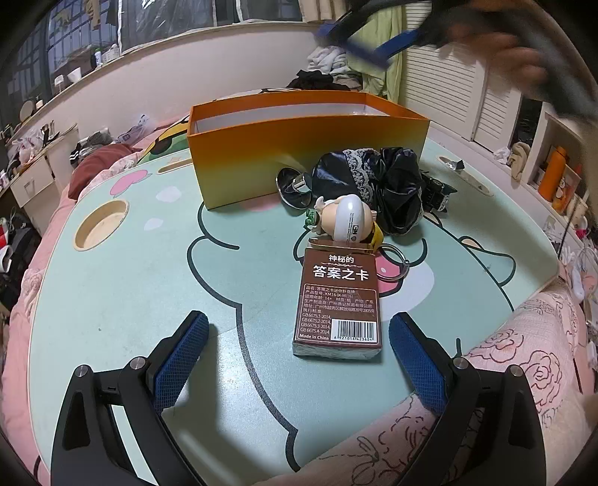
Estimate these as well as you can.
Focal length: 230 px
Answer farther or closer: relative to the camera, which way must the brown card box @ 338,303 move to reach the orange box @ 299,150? farther
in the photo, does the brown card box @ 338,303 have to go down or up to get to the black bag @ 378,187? up
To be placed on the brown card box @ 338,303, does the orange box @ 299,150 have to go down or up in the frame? down
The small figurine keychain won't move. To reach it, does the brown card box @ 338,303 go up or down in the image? up
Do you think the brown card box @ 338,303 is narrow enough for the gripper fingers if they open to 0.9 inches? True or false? false
